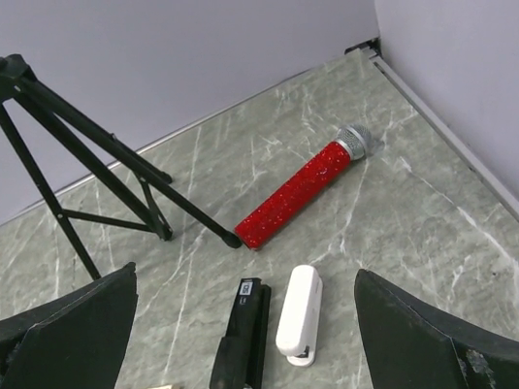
For the fingers to line up with the black stapler at (238, 364), the hand should shift 0.6 inches to the left.
Projected onto the approach axis, the distance from the fingertips to the black stapler at (238, 364) comes to 2.5 inches.
